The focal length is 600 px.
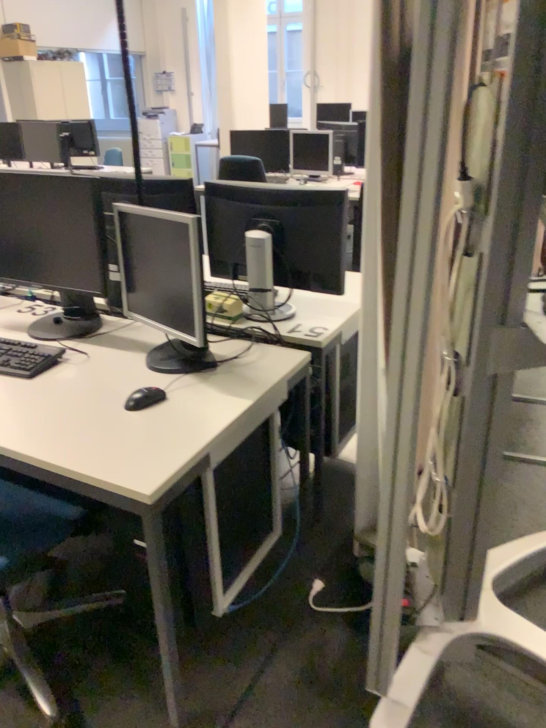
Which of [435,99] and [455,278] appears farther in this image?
[455,278]

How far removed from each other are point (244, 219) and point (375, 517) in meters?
1.09

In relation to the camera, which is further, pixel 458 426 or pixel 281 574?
pixel 281 574

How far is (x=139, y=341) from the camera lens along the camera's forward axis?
1944 mm

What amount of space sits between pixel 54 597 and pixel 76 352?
2.47 feet

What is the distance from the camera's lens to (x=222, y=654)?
171cm

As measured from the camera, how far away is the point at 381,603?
123 centimetres

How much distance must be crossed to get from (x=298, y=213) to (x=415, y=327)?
111 cm

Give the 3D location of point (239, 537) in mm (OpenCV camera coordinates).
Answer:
(-95, 525, 1743)

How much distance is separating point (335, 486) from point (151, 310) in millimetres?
963

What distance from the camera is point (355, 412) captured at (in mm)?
1911

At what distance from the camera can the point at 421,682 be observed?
1.41 m

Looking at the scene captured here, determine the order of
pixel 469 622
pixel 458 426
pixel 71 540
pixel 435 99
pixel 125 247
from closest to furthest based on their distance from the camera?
pixel 435 99, pixel 458 426, pixel 469 622, pixel 71 540, pixel 125 247

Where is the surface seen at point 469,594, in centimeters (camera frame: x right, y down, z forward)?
(48, 58, 145)

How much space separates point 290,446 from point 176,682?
29.8 inches

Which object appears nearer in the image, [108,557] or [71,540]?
[71,540]

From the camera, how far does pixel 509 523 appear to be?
2.11 m

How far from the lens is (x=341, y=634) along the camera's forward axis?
1.77 metres

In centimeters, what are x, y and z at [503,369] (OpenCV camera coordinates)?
(48, 3, 124)

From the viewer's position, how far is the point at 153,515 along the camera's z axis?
126 cm

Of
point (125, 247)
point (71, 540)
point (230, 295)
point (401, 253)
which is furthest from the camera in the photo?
point (230, 295)

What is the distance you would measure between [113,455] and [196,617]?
637mm

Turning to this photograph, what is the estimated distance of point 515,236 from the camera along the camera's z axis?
3.65 ft
